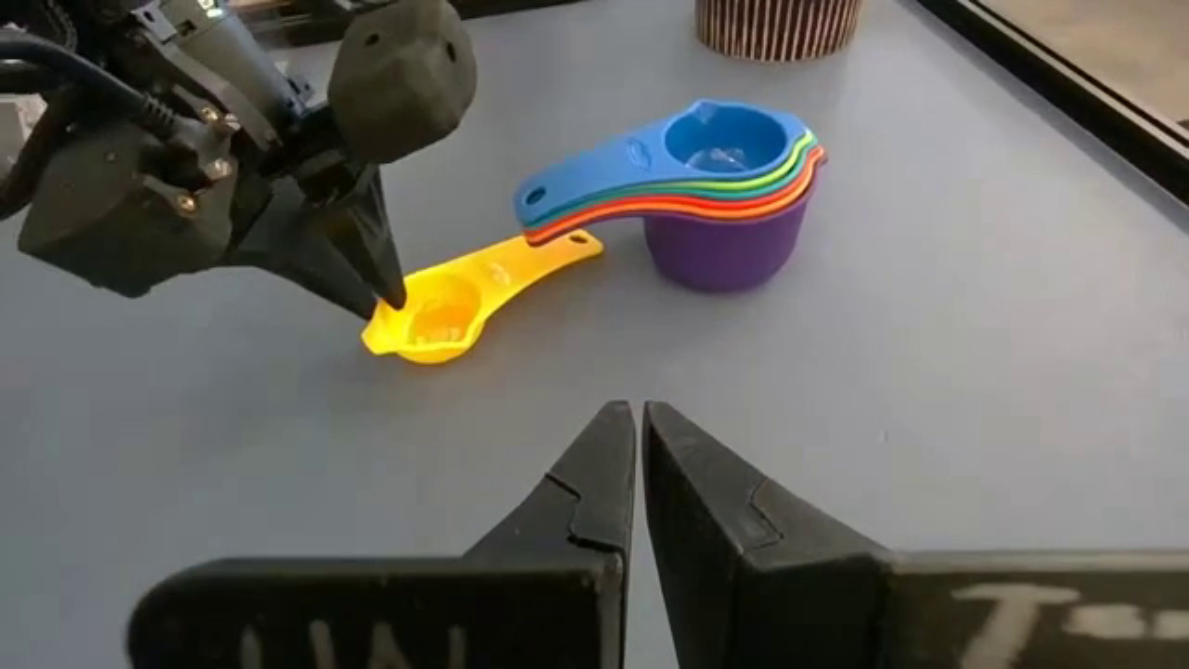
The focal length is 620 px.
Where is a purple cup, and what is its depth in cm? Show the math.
Location: (719, 257)
Edges: (653, 259), (797, 234)
Size in pixels = √((797 - 653)² + (259 - 234)²) = 146 px
Real size ≈ 6.8 cm
Distance = focal length · real size / size in pixels = 620 · 6.8 / 146 = 28.9 cm
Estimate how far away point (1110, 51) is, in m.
2.019
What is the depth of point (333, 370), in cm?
29.0
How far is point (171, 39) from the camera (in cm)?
18.7
